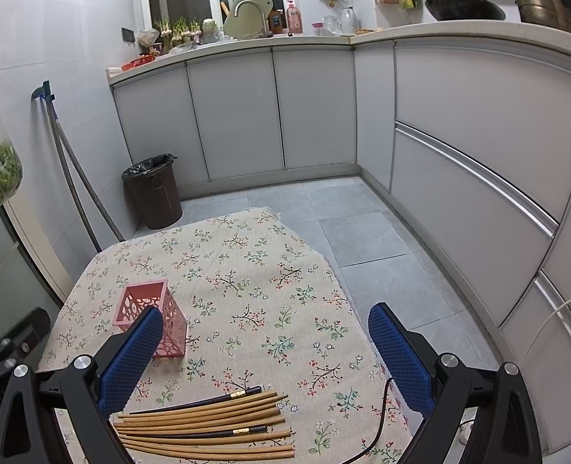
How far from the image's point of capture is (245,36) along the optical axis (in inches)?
48.39

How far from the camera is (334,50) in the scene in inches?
39.41

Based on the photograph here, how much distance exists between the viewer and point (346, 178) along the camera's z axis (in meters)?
1.40

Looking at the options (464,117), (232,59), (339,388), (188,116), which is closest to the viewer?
(339,388)

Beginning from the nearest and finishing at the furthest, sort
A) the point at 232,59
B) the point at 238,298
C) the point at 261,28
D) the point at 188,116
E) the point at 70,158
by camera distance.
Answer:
the point at 238,298
the point at 70,158
the point at 232,59
the point at 188,116
the point at 261,28

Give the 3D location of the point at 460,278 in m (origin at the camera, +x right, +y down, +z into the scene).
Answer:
(0.550, 0.140, 0.655)

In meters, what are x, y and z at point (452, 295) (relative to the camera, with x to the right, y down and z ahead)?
(0.542, 0.201, 0.681)

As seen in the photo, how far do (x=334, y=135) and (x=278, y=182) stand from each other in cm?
39.7

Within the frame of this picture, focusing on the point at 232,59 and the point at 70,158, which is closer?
the point at 70,158

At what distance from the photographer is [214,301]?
0.43 metres

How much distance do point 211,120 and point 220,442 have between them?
4.050 ft

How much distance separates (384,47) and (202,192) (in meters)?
1.15

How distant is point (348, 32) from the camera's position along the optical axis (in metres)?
1.24

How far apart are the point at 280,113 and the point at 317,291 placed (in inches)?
39.42

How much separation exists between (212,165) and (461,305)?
49.50 inches

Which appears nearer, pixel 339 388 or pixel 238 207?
pixel 339 388

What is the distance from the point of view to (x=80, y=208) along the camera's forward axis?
2.039 feet

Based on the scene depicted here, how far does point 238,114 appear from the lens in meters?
1.13

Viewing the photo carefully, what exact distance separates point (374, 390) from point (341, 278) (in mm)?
541

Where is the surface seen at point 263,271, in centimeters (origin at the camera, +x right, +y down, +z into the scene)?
(-4.0, 7.2, 46.6)

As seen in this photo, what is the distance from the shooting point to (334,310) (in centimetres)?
38.9

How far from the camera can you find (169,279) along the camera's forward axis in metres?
0.47
